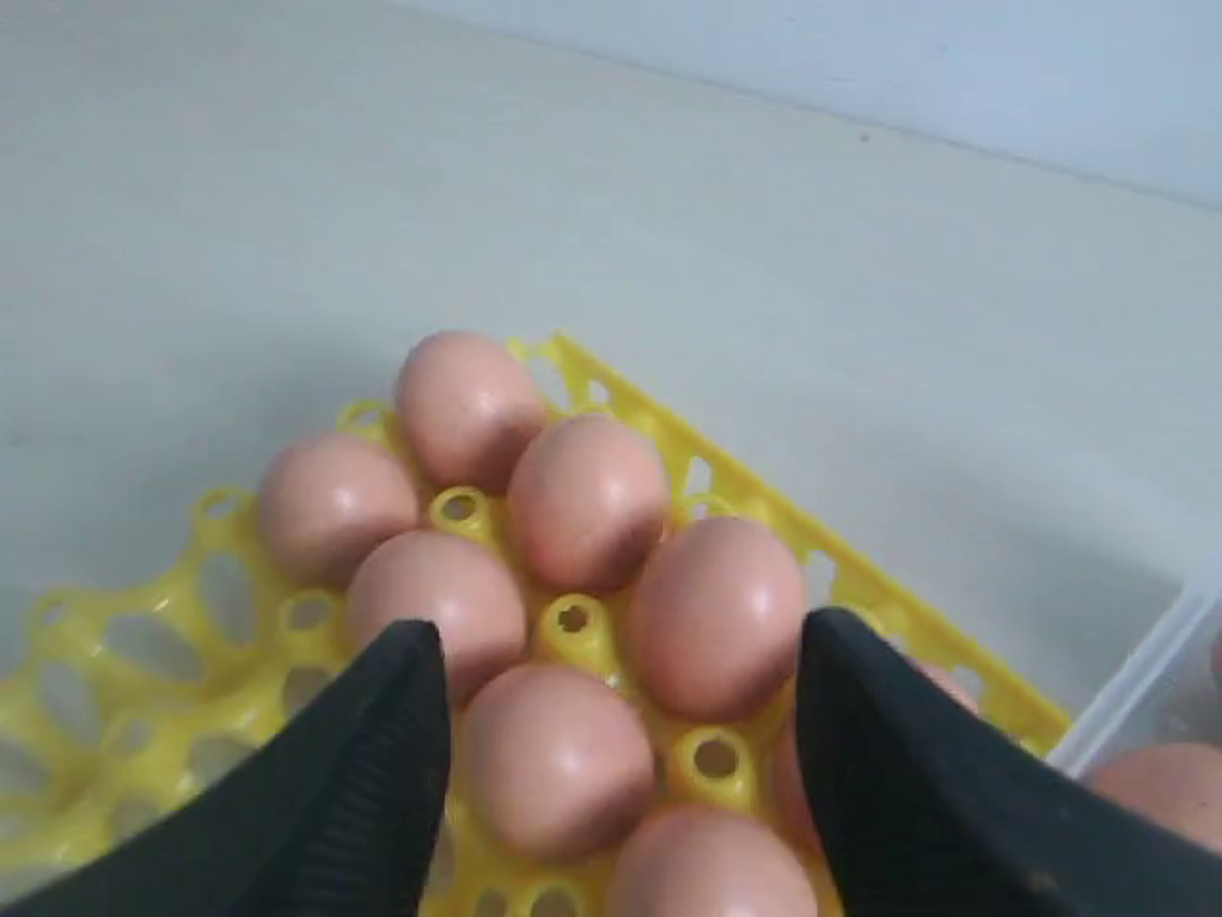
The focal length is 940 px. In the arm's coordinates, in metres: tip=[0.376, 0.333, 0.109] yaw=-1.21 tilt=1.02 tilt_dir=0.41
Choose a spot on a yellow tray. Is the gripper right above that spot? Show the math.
Yellow tray: pixel (113, 667)
Going straight down, the gripper lands at: (642, 850)
Error right in the image ≈ -0.136 m
Error up in the image ≈ 0.052 m
Image right, in the arm's axes = (cos(yaw), sin(yaw)) = (cos(-1.21), sin(-1.21)) = (0.353, -0.936)
Image up, in the arm's axes = (-sin(yaw), cos(yaw)) = (0.936, 0.353)
Move = error right × image right + error up × image up = -0.136 × (0.353, -0.936) + 0.052 × (0.936, 0.353) = (0.001, 0.146) m
Goal = tip + move = (0.376, 0.333) + (0.001, 0.146) = (0.377, 0.479) m
Distance to move = √(0.001² + 0.146²) = 0.146 m
Lined up (within 0.02 m)? 0.146 ≥ 0.02, so no
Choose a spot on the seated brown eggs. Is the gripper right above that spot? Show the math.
Seated brown eggs: pixel (715, 610)
Going straight down, the gripper lands at: (642, 850)
Error right in the image ≈ 0.017 m
Error up in the image ≈ 0.048 m
Image right, in the arm's axes = (cos(yaw), sin(yaw)) = (cos(-1.21), sin(-1.21)) = (0.353, -0.936)
Image up, in the arm's axes = (-sin(yaw), cos(yaw)) = (0.936, 0.353)
Move = error right × image right + error up × image up = 0.017 × (0.353, -0.936) + 0.048 × (0.936, 0.353) = (0.051, 0.001) m
Goal = tip + move = (0.376, 0.333) + (0.051, 0.001) = (0.427, 0.334) m
Distance to move = √(0.051² + 0.001²) = 0.051 m
Lined up (within 0.02 m)? 0.051 ≥ 0.02, so no
